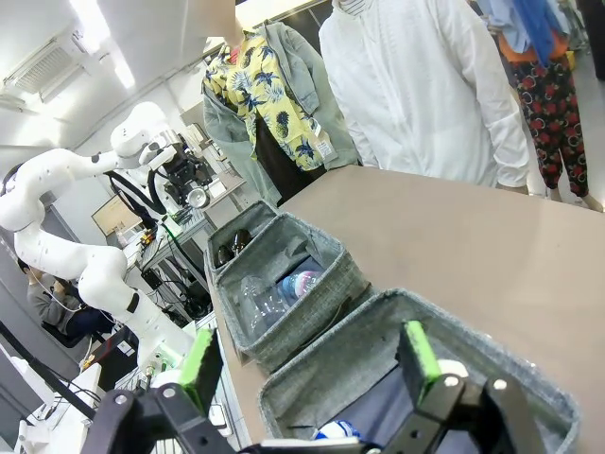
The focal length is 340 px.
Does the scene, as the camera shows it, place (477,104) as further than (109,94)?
No

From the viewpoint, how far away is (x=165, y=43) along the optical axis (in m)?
3.585

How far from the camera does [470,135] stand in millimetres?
747

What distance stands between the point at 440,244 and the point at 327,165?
2.282 feet

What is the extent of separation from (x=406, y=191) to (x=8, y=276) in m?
3.741

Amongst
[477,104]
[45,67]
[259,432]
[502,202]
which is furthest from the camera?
[45,67]

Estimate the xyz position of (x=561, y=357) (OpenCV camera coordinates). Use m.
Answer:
(0.277, 0.130, 0.273)

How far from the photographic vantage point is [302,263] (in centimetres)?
74.1

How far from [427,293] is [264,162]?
0.958 m

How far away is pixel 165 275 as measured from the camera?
2.374 meters

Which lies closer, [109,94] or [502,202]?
[502,202]

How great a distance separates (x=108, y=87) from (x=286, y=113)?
371.6 cm

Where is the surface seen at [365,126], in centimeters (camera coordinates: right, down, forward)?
(17.5, -30.2, 90.4)

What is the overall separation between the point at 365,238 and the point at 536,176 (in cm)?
163.4

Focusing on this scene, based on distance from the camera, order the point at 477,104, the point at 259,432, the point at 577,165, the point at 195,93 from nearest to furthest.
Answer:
1. the point at 259,432
2. the point at 477,104
3. the point at 577,165
4. the point at 195,93

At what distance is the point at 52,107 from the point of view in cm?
286.6

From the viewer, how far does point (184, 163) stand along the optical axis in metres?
0.877

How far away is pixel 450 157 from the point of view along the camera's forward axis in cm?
79.4

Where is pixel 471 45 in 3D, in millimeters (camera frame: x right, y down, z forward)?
(361, -405, 588)

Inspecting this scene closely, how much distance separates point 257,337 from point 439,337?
0.264m

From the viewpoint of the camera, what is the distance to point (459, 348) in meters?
0.332

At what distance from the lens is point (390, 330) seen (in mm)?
421
